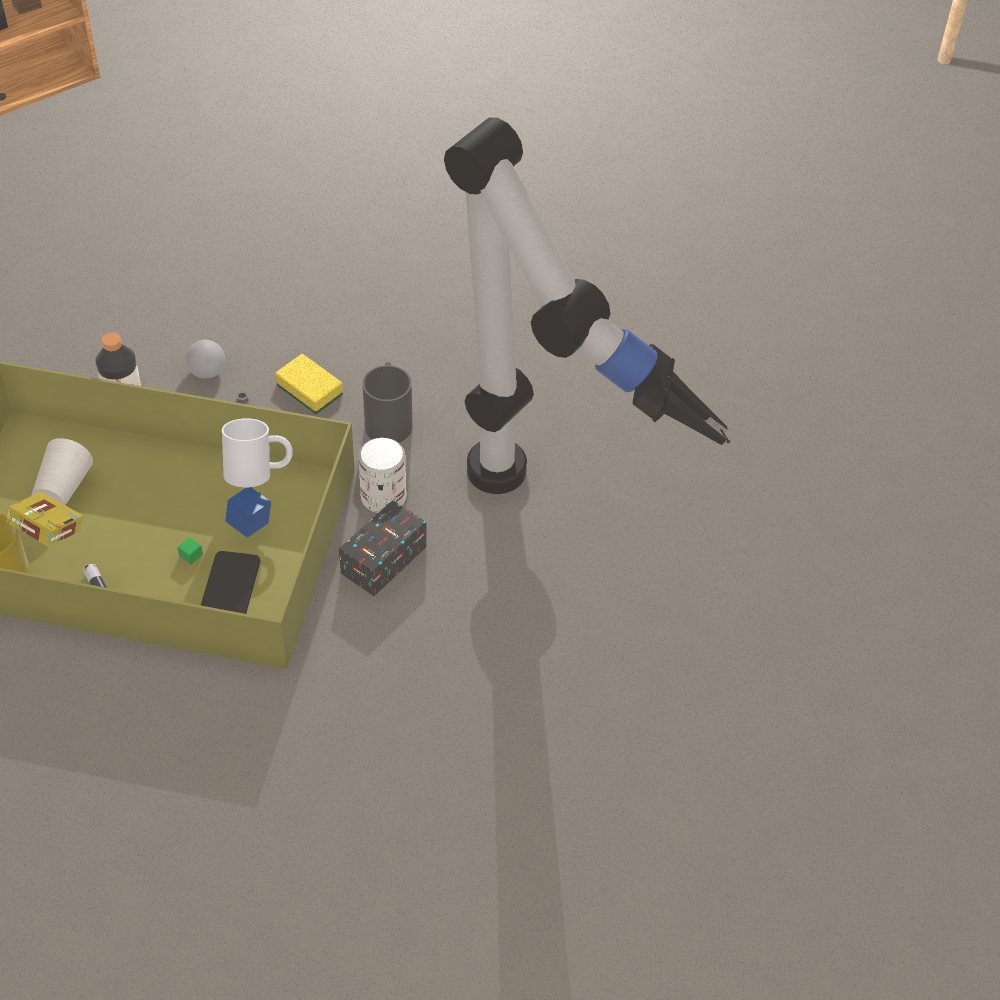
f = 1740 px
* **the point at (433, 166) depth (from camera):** 3.36 metres.
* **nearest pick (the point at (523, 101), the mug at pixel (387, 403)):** The mug at pixel (387, 403).
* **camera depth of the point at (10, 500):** 2.81 metres.
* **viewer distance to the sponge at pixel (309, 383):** 2.95 metres.
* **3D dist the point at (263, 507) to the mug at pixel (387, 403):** 0.28 metres.
